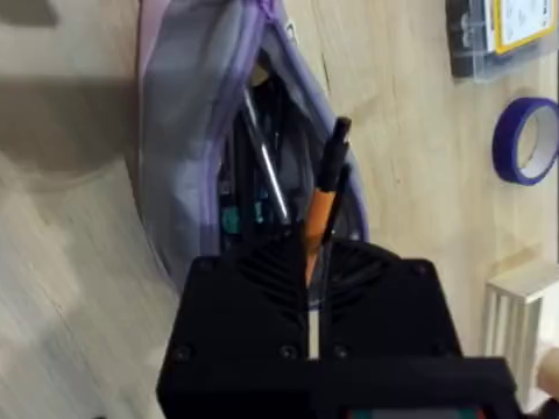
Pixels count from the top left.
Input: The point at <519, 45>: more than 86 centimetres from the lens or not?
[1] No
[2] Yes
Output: [1] No
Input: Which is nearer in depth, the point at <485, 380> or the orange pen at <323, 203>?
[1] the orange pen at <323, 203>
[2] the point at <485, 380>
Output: [2] the point at <485, 380>
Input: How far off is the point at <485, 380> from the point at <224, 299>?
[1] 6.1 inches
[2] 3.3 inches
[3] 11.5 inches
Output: [2] 3.3 inches
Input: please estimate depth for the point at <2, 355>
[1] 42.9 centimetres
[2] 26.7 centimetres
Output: [2] 26.7 centimetres
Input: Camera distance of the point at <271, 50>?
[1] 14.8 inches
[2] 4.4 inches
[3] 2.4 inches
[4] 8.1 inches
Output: [4] 8.1 inches
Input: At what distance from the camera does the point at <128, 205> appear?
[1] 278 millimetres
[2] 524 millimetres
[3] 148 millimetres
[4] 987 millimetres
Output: [1] 278 millimetres
